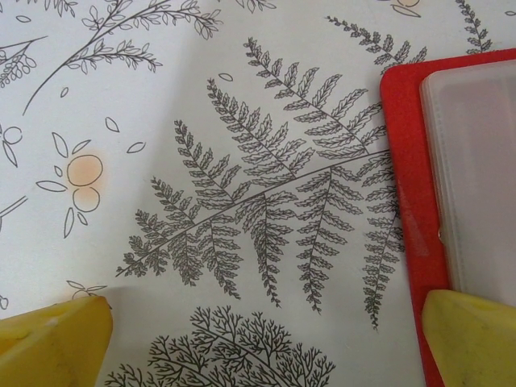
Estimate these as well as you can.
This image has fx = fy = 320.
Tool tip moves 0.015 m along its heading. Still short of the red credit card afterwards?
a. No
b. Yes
b
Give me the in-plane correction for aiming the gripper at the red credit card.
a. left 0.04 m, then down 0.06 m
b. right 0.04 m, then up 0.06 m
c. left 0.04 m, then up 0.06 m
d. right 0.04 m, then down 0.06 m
b
